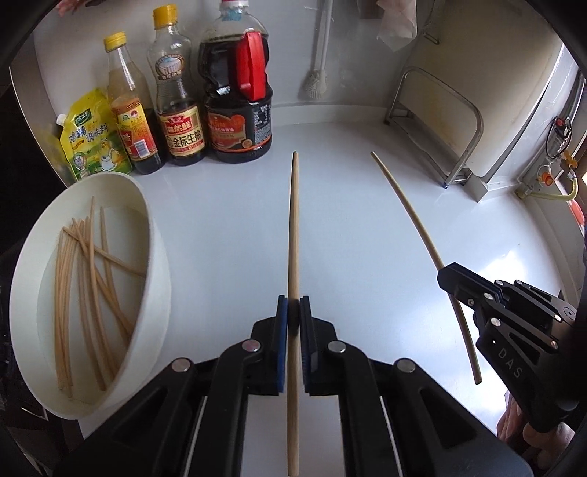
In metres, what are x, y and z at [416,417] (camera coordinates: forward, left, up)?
(0.041, -0.034, -0.047)

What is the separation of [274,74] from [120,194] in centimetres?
30.8

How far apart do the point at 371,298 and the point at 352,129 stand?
1.115 ft

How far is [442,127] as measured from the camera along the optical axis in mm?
303

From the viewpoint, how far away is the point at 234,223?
0.271 metres

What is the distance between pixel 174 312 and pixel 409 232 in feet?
1.031

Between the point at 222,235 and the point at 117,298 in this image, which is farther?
the point at 222,235

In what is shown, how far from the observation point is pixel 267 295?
0.230 m

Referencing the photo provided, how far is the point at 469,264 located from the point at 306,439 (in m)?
0.323

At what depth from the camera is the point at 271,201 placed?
0.292 metres

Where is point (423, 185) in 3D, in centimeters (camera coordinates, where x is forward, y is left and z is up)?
(34.0, -23.0, 10.6)

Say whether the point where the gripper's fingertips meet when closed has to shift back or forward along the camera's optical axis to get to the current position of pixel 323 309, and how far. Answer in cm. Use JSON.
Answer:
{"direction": "forward", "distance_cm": 9.6}

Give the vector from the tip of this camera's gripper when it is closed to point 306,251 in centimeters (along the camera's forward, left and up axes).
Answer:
(12.8, -1.6, 2.8)

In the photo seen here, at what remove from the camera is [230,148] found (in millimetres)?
298

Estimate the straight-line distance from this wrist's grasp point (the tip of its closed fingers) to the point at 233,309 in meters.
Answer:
0.112

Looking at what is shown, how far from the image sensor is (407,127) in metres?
0.402

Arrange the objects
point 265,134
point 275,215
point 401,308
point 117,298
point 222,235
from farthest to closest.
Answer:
1. point 265,134
2. point 275,215
3. point 222,235
4. point 401,308
5. point 117,298

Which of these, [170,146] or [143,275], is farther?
[170,146]

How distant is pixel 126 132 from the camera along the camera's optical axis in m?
0.226

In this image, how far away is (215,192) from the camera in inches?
11.60

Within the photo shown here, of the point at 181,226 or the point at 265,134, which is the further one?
the point at 265,134

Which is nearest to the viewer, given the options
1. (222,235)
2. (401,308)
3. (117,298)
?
(117,298)

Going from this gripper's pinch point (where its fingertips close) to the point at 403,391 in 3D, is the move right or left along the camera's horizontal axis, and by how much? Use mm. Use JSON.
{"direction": "right", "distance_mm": 34}

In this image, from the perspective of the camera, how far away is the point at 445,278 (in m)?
0.140

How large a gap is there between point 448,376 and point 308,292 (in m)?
0.207

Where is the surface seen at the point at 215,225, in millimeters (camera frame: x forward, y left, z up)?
(267, 96, 25)

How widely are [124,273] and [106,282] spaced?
0.093 feet
